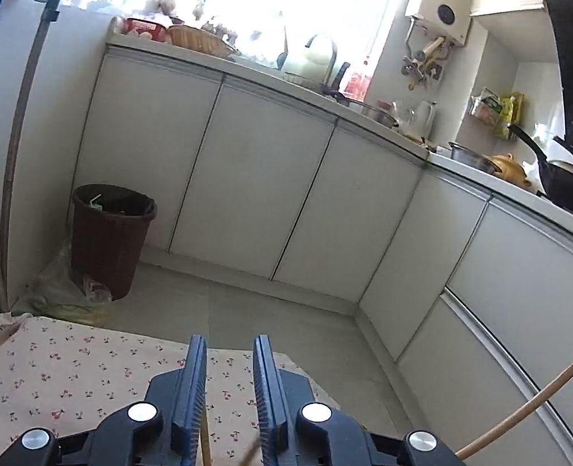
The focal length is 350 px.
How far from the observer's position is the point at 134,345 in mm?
482

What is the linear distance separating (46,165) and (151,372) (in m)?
0.678

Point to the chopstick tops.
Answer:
(204, 463)

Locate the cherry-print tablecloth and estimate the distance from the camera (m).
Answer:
(6, 400), 0.284 m

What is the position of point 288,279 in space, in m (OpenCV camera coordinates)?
(0.009, 0.177, 1.335)

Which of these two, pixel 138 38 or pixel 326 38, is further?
pixel 326 38

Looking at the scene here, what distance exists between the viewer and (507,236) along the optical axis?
0.821 m

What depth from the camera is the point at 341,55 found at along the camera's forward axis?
158.5 centimetres

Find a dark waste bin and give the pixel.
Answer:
(111, 243)

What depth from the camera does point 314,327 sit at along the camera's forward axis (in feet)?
4.270

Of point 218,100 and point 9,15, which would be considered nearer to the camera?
point 9,15

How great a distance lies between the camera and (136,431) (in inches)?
2.49

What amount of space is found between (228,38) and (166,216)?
967mm

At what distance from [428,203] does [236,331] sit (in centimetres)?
81.3

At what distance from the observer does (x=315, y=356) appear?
1.124m

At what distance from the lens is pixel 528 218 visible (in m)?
0.762

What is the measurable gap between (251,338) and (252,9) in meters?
1.533

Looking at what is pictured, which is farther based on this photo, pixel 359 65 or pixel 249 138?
pixel 359 65

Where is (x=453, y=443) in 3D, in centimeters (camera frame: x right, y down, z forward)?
(48.2, 54.5, 73.7)

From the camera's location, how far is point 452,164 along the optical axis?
1085mm
